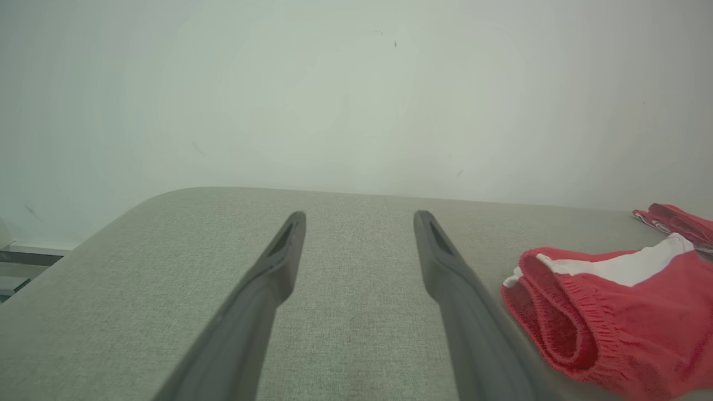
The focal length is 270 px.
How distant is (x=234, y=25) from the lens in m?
0.48

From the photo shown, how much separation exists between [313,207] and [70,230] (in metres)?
0.71

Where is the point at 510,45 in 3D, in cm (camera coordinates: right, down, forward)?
(29.7, -32.2, 51.0)

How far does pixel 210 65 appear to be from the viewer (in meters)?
0.51

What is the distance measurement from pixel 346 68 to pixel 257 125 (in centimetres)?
21.4

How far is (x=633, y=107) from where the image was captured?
0.57m

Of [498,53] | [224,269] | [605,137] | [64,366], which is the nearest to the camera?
[64,366]

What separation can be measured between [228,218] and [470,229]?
12.98 inches

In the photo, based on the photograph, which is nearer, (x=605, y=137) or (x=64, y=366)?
(x=64, y=366)

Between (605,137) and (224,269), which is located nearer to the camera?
(224,269)

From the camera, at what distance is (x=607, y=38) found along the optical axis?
505mm

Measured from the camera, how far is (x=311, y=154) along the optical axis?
0.59 metres

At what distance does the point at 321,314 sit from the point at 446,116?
492 mm

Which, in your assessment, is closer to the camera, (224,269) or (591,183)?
(224,269)

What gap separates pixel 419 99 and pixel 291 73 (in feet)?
0.85

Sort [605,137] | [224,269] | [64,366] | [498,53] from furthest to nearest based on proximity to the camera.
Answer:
1. [605,137]
2. [498,53]
3. [224,269]
4. [64,366]

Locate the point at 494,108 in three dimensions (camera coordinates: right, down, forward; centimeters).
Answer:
(28.8, -21.7, 56.2)

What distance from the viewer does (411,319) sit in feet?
0.77

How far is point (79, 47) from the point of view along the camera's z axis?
482 millimetres

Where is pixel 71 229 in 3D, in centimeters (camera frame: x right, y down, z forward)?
(-72.5, 4.3, 65.0)

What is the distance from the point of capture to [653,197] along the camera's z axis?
666 mm

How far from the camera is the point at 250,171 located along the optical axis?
60.3 centimetres

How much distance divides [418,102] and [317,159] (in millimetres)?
241
